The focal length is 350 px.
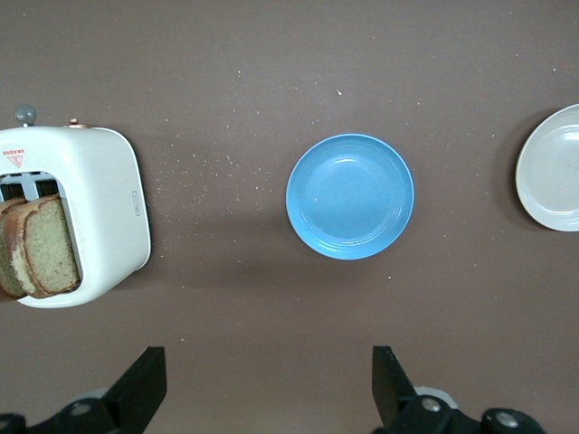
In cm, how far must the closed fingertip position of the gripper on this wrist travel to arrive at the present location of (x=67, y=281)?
35.8

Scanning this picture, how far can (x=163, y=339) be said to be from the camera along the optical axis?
624mm

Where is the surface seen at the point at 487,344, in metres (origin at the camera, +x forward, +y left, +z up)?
(0.623, -0.349, -0.222)

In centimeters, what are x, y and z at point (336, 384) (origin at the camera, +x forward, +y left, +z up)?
(64.2, -8.2, -30.1)

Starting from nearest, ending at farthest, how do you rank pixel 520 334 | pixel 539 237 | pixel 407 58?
pixel 407 58
pixel 539 237
pixel 520 334

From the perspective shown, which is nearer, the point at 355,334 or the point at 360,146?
the point at 360,146

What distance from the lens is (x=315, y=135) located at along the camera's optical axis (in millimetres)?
546

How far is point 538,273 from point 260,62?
0.576m

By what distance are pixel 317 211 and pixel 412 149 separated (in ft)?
0.587

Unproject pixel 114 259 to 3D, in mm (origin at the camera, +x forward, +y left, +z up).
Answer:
(458, 234, -50)

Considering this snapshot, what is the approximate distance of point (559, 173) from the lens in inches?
21.09

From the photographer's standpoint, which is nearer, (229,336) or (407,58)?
(407,58)

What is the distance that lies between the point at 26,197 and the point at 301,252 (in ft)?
1.257

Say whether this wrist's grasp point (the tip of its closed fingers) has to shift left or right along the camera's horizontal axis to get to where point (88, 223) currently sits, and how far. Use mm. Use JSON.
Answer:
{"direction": "left", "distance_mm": 235}

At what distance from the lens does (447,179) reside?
0.560 meters

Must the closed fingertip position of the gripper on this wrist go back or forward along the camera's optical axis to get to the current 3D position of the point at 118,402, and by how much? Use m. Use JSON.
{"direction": "back", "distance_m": 0.051}

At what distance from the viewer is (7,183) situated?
0.407m

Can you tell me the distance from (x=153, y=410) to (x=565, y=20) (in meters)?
0.690

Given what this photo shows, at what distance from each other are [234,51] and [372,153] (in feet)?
0.843

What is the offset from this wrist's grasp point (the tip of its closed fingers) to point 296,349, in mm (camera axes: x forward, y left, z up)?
(462, -17, -168)

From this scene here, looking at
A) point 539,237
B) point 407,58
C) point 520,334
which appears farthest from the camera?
point 520,334

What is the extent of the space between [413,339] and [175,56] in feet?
2.005

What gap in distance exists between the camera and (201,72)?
1.727 feet

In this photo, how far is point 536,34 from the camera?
512 millimetres

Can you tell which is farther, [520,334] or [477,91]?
[520,334]

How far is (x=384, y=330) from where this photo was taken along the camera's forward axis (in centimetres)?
61.8

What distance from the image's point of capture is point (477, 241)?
0.582 metres
